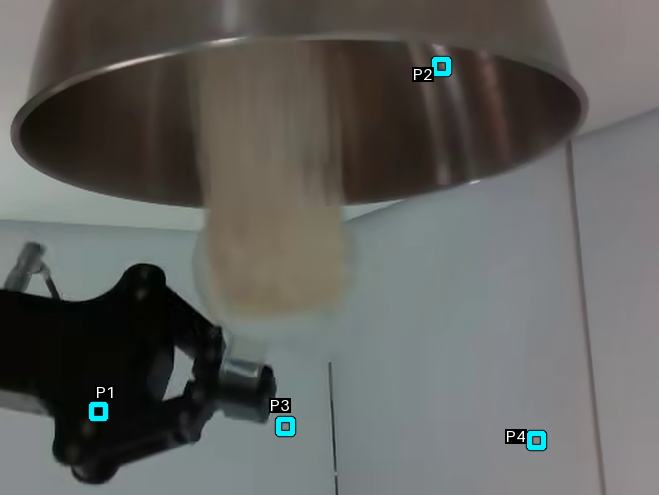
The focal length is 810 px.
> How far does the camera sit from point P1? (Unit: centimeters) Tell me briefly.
31.0 cm from the camera.
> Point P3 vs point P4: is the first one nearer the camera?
No
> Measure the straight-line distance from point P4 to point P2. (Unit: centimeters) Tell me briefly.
About 38.8 cm, straight-line.
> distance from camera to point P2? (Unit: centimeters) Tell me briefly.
It's 39.5 cm away.
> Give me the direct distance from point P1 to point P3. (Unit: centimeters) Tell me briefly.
They're about 64.0 cm apart.
